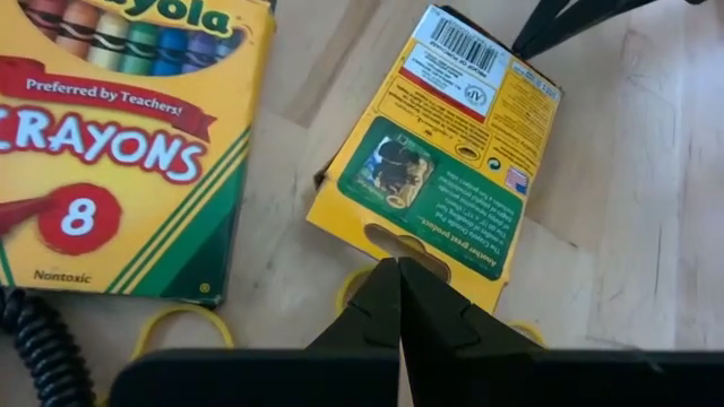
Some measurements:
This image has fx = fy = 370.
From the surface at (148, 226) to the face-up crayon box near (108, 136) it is 2.7 cm.
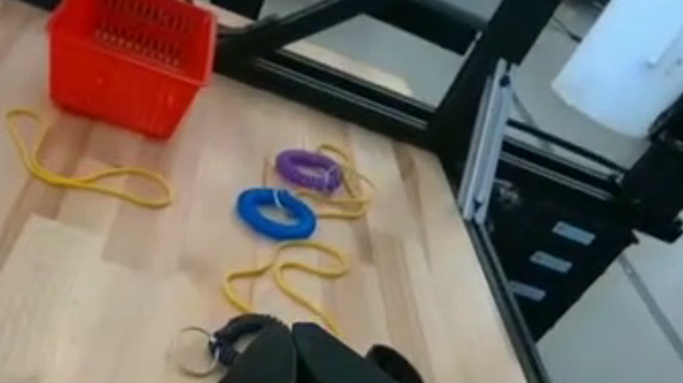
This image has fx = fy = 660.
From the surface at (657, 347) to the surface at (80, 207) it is 244.7 cm.
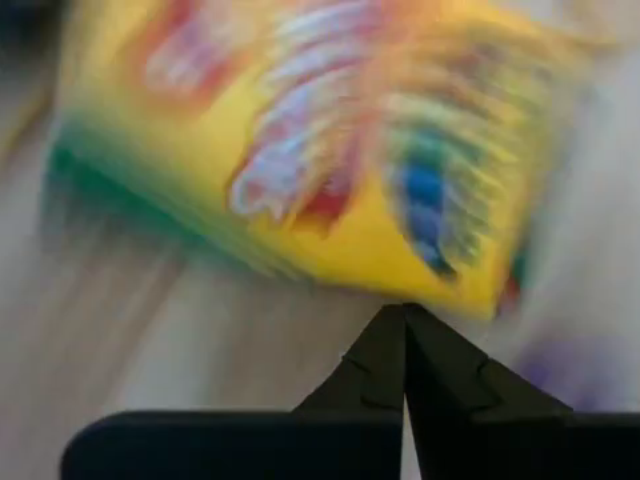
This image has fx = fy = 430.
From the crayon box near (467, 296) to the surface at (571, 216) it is 4.3 cm.
